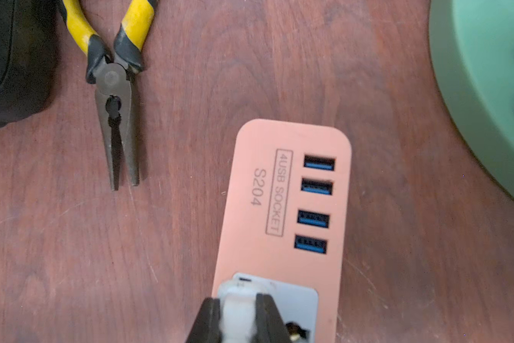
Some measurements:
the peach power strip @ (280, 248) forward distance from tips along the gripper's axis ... 1.3cm.
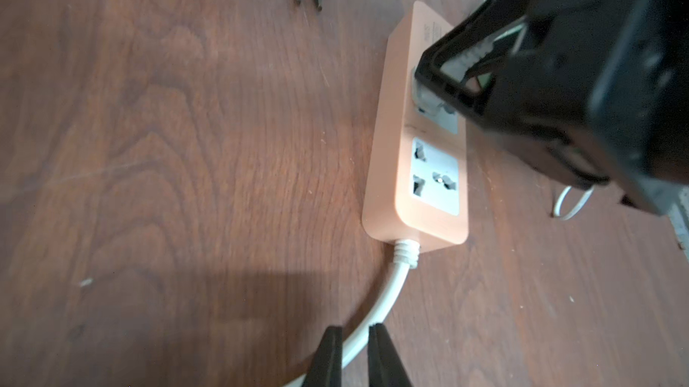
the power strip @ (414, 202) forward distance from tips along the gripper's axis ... 3.7cm.
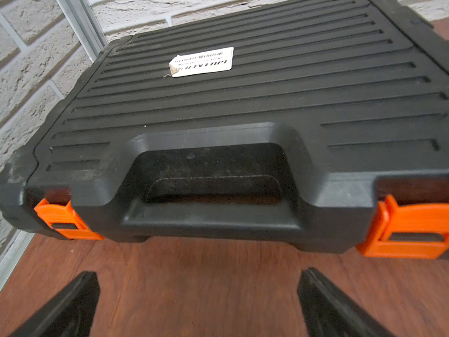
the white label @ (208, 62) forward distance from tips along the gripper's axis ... 16.1cm.
